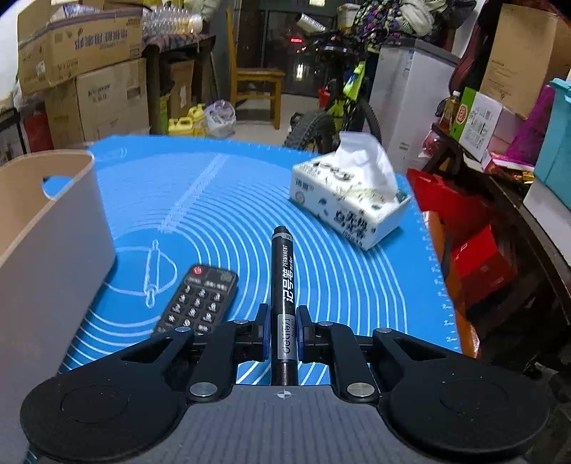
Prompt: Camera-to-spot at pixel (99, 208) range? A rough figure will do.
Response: 0.19 m

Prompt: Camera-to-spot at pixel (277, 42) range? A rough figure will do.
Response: 2.24 m

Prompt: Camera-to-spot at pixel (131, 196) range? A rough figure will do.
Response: 0.33 m

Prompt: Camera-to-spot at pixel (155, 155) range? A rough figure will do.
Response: 0.43 m

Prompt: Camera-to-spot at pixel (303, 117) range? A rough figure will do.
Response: 0.58 m

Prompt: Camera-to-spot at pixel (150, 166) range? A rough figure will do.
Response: 0.40 m

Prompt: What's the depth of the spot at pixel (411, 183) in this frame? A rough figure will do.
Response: 0.88 m

